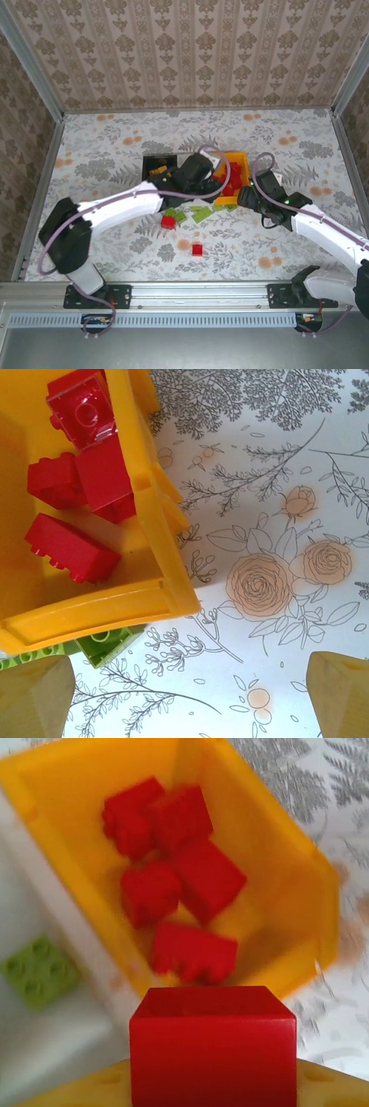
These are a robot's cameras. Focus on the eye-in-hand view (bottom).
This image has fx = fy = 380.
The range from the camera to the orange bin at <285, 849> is 209 mm.
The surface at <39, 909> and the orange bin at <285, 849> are 155 mm apart.
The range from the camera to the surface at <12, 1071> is 212 mm.
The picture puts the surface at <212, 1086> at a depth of 68 mm.
